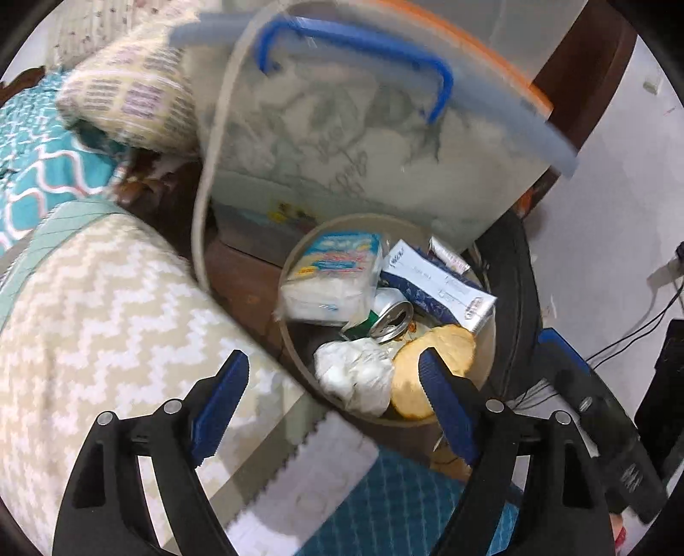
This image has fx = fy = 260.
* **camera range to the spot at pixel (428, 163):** 219 mm
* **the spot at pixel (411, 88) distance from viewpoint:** 153 mm
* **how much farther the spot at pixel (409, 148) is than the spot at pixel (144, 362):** 68 mm
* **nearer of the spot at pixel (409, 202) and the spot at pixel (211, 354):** The spot at pixel (211, 354)
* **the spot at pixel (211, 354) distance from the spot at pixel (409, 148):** 236 mm
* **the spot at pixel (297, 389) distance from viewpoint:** 155 mm
